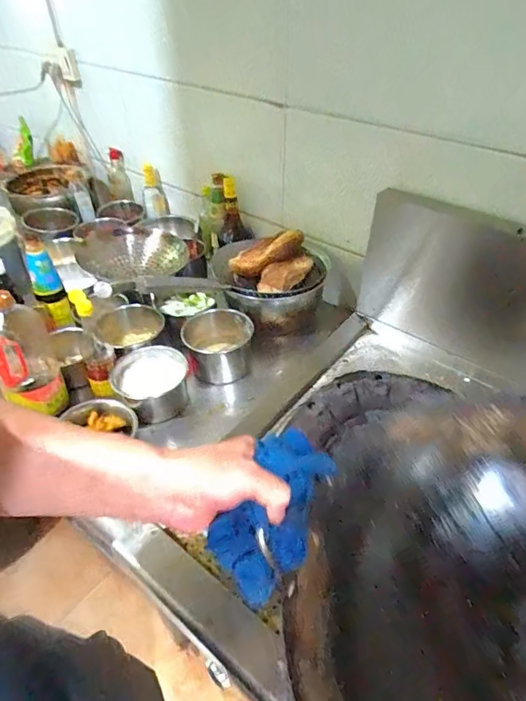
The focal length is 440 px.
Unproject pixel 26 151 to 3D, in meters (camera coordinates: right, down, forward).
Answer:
(-0.818, -0.689, 1.511)

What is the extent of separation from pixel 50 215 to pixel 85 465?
1206mm

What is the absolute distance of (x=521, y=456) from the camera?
45.6 cm

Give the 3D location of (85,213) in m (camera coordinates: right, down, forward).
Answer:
(-0.534, -0.413, 1.310)

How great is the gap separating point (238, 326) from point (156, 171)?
59.7cm

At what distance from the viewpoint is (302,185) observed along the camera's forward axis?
3.648ft

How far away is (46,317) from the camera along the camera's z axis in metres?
1.02

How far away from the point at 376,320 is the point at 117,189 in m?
0.91

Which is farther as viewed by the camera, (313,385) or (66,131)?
(66,131)

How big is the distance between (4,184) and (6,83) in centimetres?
29.3

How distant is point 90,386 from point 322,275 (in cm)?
56.7

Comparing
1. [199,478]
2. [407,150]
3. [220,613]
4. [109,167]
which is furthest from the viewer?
[109,167]

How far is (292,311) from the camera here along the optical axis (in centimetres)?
100.9

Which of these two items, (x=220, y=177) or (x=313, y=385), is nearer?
(x=313, y=385)

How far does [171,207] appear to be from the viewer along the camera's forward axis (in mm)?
1304

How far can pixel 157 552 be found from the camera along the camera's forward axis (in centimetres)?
98.7

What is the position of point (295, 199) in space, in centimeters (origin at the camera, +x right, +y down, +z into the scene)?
(8.4, -39.6, 114.2)

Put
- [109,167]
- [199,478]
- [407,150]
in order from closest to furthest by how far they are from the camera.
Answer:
[199,478] → [407,150] → [109,167]

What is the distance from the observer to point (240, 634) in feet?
2.96

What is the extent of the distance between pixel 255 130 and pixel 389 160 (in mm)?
335

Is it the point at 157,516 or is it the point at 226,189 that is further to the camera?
the point at 226,189

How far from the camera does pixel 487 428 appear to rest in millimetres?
459

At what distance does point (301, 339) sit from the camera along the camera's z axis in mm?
1046
